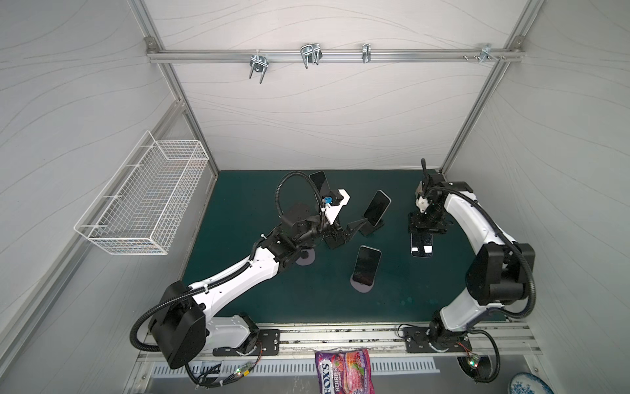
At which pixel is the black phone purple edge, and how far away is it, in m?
(379, 201), 0.940 m
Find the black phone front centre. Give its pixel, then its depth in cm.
(367, 266), 79.3 cm
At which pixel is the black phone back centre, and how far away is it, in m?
(318, 180), 1.020 m
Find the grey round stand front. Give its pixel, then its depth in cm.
(362, 287), 86.1 cm
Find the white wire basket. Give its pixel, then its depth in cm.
(139, 209), 69.3 cm
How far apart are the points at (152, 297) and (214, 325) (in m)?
0.43
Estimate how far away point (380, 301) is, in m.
0.84
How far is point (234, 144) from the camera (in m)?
1.15
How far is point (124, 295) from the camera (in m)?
0.68
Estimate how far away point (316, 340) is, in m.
0.76
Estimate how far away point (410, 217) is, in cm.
82.0
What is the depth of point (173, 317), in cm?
44.5
